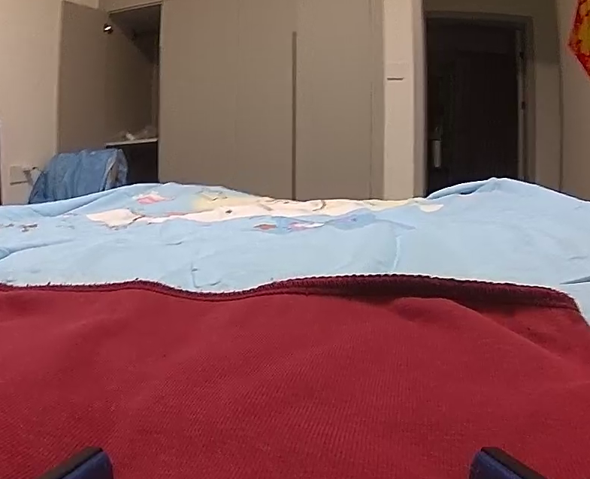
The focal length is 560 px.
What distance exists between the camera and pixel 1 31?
8.297 feet

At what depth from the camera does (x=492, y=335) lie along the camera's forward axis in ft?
0.841

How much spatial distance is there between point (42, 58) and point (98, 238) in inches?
101.17

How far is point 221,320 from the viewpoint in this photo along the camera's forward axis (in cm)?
27.6

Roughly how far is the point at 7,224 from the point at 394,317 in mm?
1160

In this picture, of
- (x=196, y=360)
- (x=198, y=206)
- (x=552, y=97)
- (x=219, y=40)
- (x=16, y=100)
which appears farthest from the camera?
(x=552, y=97)

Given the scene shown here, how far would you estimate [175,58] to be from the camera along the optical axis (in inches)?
127.37

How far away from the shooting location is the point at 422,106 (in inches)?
118.92

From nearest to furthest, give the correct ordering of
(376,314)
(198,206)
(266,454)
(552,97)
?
(266,454)
(376,314)
(198,206)
(552,97)

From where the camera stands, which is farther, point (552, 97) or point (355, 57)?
point (552, 97)

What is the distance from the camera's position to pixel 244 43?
10.273 ft

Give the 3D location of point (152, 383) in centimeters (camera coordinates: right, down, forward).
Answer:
(-5.4, 5.4, 20.1)

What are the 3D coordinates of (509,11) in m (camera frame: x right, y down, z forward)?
(1.604, -1.785, 3.760)

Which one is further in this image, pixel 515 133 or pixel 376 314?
pixel 515 133

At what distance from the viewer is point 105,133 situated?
3.477 m

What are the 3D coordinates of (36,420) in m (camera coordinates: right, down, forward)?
(-0.089, 0.059, 0.167)

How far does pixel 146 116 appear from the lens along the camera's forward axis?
388.1 cm

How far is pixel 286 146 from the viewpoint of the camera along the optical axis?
123.17 inches

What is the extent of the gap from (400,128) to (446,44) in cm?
178.9

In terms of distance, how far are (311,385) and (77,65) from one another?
3.466m

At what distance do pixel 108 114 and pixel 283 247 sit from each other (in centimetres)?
323.2

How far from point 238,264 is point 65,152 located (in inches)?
109.71

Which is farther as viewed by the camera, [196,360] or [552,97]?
[552,97]
